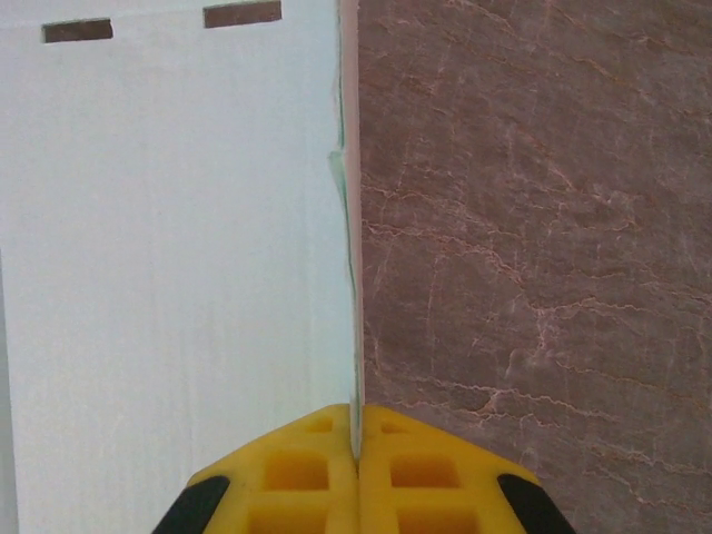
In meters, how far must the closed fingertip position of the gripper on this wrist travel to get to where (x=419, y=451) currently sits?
0.024

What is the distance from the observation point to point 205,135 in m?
0.106

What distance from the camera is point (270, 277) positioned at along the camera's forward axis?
0.108 m

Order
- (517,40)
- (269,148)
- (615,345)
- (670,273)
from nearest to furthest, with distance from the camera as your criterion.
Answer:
(269,148)
(615,345)
(670,273)
(517,40)

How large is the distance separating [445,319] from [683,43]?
0.261 metres

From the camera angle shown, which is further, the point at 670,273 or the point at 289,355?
the point at 670,273

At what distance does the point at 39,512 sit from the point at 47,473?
0.51 inches

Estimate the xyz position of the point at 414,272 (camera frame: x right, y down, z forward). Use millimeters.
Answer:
(23, 4, 189)

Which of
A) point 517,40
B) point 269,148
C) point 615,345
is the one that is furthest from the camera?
point 517,40

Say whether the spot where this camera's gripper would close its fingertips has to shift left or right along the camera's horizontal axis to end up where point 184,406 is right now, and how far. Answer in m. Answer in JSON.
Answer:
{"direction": "left", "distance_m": 0.047}

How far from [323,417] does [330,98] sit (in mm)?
71

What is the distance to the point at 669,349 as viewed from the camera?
0.680ft

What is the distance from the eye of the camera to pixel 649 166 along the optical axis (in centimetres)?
24.1

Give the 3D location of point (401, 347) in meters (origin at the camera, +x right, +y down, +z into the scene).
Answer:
(0.017, 0.034, 0.178)

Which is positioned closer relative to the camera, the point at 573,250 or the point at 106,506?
the point at 106,506

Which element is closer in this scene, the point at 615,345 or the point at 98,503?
the point at 98,503

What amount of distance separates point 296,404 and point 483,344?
0.103 m

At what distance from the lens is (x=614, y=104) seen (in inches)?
9.85

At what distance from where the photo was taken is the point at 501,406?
18.0 centimetres

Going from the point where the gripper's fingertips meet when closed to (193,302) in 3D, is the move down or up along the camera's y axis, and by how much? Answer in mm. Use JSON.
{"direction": "up", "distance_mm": 25}

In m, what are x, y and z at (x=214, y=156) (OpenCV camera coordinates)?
(-0.036, -0.026, 0.107)

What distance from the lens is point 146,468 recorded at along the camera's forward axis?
11.6 cm

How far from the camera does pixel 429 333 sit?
0.183 m

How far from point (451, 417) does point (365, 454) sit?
0.114m

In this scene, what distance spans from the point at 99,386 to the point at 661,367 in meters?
0.230

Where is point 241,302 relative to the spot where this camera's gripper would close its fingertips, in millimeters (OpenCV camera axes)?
(-30, -25, 16)

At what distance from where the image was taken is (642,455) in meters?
0.187
